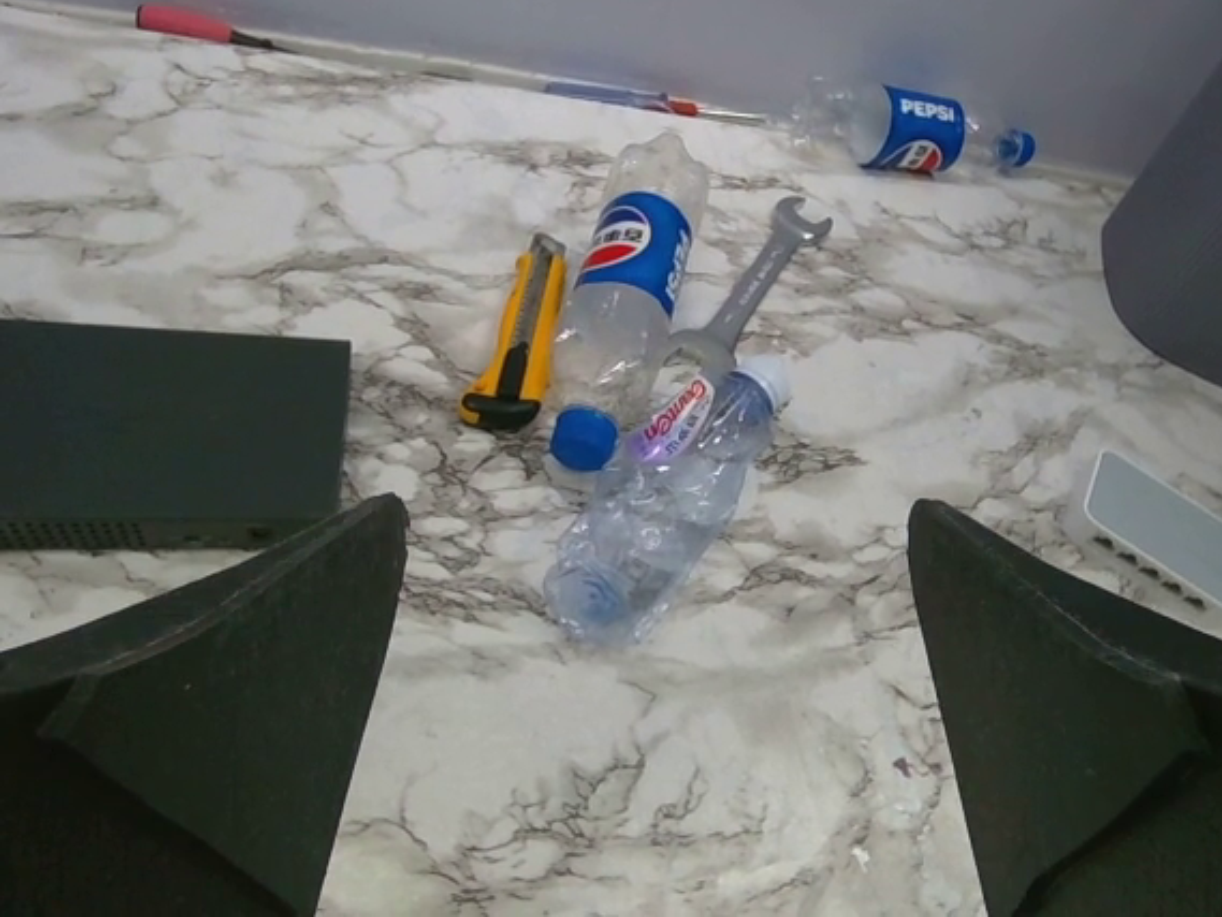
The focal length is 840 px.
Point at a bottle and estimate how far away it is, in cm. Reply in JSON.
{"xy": [617, 314], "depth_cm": 43.0}
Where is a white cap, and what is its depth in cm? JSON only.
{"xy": [765, 370], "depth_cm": 44.8}
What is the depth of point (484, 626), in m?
0.364
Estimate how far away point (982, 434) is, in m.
0.531
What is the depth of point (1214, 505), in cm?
55.6
